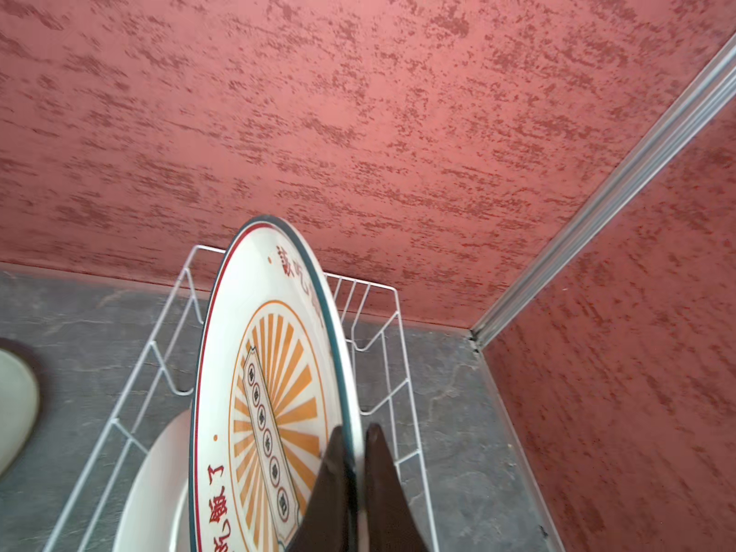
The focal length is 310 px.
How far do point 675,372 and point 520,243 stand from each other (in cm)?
26.6

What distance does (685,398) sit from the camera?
0.421 m

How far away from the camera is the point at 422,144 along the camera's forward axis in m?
0.424

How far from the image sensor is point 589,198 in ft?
1.768

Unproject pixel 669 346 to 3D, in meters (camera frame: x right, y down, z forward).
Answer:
(0.406, 0.088, 0.443)

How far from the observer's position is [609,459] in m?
0.489

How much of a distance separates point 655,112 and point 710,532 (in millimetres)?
496

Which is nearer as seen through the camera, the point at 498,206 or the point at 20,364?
the point at 20,364

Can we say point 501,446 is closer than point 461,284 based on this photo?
Yes

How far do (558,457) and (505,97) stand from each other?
55.1 centimetres

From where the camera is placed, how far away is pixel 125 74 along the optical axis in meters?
0.317

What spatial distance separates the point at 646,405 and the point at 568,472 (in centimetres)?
17.2

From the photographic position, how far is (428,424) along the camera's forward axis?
53.5 centimetres

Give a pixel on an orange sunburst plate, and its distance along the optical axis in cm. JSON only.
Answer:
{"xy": [269, 382], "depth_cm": 16.8}

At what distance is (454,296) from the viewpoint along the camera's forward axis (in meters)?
0.666

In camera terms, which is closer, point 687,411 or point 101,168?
point 101,168

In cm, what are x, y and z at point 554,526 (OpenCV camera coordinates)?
(31.5, 39.6, 55.0)

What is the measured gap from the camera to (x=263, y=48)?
0.320 metres
